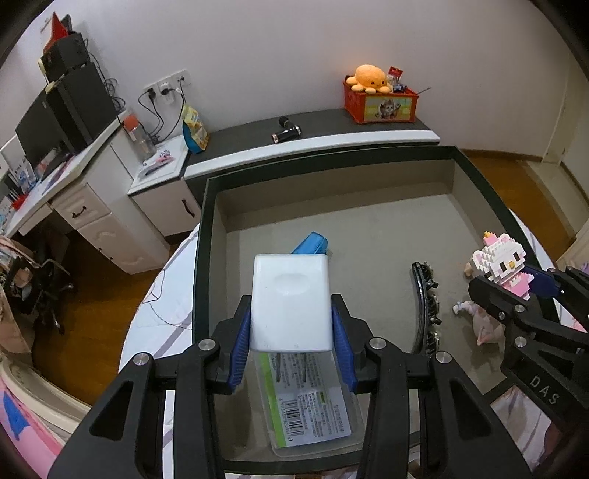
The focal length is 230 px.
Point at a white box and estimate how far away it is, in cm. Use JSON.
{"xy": [290, 302], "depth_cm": 10.2}
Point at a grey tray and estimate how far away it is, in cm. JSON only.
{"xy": [206, 236], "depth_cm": 17.3}
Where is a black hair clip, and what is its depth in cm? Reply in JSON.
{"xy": [427, 306], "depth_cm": 14.7}
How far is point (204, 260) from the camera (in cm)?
16.0
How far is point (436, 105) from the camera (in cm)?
99.3
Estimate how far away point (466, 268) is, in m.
0.163
